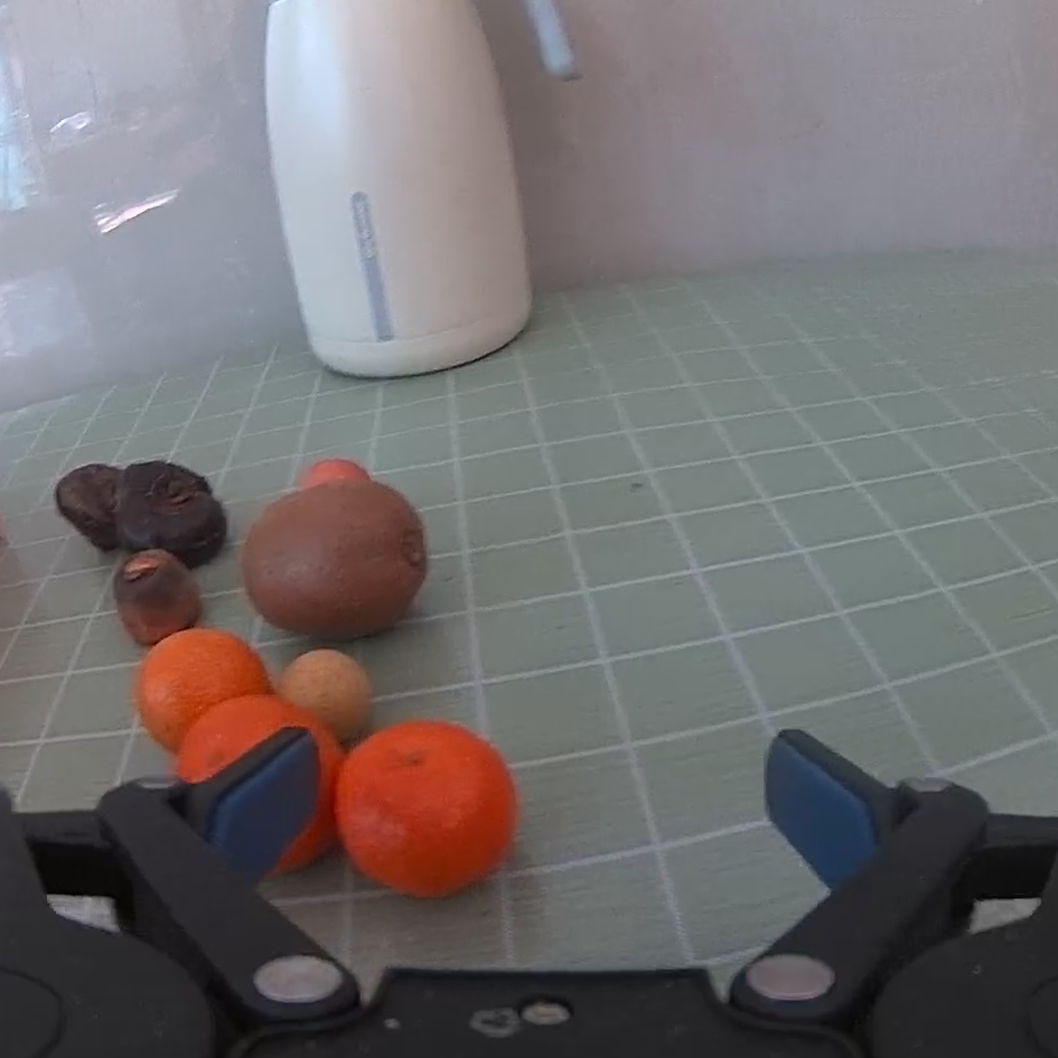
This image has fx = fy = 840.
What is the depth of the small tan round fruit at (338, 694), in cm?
22.3
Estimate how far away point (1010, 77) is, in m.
0.47
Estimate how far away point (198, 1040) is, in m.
0.05
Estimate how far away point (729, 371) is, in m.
0.39
